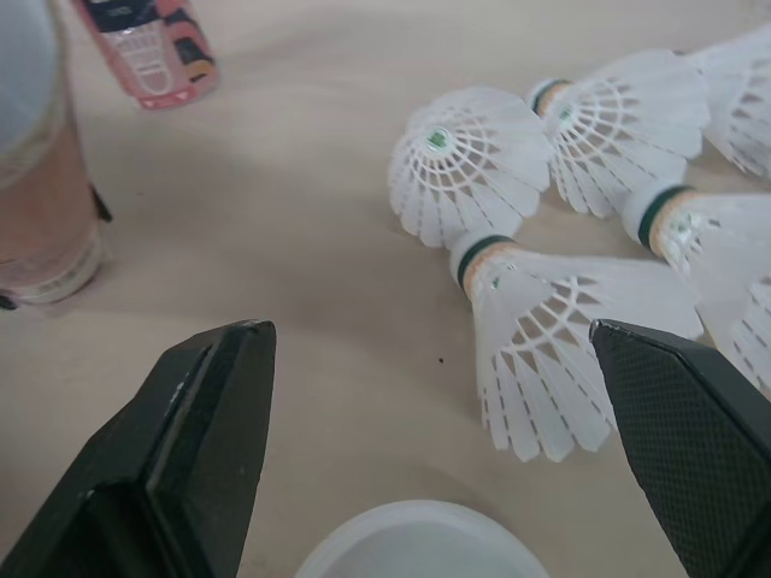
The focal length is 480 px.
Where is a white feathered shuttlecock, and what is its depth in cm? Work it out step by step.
Position in the image: (622, 127)
Opposite edges: (555, 155), (707, 106)
Size in pixels = √((707 − 555)² + (155 − 106)²) = 160 px
Actual size ≈ 6.1 cm
Depth = focal length × actual size ÷ size in pixels = 480 × 6.1 ÷ 160 = 18.3 cm
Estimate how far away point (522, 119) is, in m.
0.18
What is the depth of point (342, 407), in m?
0.15
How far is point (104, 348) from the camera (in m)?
0.18
